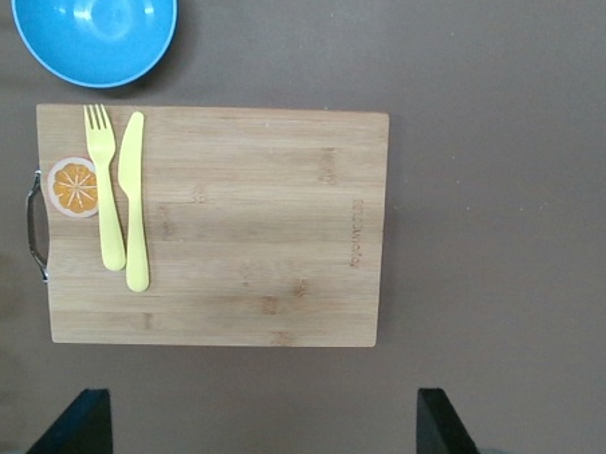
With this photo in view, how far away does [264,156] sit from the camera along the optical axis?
489 millimetres

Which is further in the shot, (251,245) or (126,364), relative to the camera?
(126,364)

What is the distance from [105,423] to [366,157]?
1.256 ft

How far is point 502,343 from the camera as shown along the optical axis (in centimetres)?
55.8

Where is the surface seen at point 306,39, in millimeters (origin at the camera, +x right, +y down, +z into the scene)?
(3, -176, 479)

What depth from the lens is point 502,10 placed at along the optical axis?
0.481 m

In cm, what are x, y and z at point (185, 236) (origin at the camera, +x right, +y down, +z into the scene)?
(-11.4, 0.9, 50.3)

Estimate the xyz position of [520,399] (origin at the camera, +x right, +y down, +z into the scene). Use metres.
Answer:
(0.237, 0.188, 0.574)

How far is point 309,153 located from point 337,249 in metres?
0.099

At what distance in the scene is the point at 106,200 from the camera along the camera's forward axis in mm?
485

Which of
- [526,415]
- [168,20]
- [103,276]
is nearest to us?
[168,20]

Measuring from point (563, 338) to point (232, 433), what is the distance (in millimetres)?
369

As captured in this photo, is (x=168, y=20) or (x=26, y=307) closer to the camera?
(x=168, y=20)

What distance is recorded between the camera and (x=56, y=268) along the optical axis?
19.85 inches

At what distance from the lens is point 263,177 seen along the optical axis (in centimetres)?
49.3

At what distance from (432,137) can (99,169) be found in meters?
0.318

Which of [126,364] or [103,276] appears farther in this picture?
[126,364]

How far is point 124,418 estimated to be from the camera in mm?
556

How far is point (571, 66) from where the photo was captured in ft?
1.628

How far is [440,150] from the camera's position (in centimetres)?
50.9

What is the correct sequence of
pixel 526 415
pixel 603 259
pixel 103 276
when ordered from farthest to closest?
pixel 526 415 > pixel 603 259 > pixel 103 276

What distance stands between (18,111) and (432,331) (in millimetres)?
465

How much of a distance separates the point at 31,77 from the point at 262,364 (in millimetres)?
362
